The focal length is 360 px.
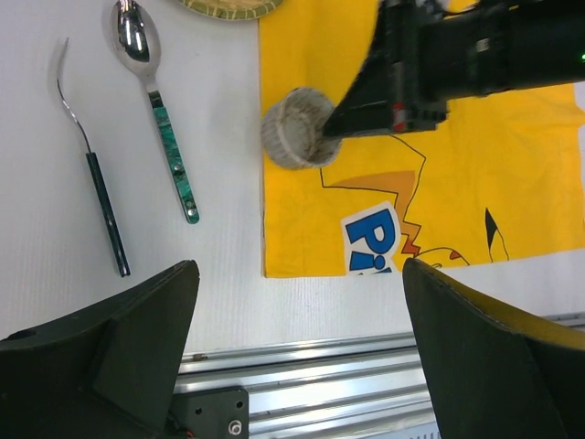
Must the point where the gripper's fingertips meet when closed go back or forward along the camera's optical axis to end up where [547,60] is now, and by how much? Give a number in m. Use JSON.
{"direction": "forward", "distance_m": 0.061}

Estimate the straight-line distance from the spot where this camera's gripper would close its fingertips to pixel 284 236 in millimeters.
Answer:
237

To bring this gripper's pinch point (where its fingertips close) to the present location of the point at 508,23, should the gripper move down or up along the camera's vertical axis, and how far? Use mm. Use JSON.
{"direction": "up", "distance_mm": 139}

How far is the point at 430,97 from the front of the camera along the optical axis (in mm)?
263

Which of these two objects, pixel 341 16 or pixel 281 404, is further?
pixel 341 16

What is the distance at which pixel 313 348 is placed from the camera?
0.396m

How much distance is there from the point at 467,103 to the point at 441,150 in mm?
83

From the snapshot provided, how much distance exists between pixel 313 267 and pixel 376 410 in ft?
0.622

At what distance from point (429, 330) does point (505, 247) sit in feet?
1.534

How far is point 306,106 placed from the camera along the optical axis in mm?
334

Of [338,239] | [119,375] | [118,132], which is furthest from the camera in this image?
[338,239]

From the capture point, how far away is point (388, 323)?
17.08 inches

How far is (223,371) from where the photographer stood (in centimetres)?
36.0

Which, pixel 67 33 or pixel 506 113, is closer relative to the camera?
pixel 67 33

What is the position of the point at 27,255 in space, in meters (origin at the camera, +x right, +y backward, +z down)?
(-0.231, -0.302, 0.030)

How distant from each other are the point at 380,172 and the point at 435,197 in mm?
88

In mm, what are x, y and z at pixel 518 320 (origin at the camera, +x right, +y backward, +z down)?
(51, -81, 23)

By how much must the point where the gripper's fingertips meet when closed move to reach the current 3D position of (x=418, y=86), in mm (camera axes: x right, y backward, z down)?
(86, -105, -115)

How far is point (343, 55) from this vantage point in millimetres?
420

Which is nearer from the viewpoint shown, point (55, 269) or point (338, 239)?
point (55, 269)

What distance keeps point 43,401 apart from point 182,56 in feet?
1.176

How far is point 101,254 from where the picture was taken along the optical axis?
32.2 cm

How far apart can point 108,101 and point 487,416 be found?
36.5cm

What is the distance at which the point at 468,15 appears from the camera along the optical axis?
0.236 meters

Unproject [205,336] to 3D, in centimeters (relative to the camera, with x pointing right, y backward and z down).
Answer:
(-9.2, -35.4, 11.5)

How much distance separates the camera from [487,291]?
0.495 m

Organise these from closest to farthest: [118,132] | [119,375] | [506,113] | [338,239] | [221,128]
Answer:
[119,375] → [118,132] → [221,128] → [338,239] → [506,113]
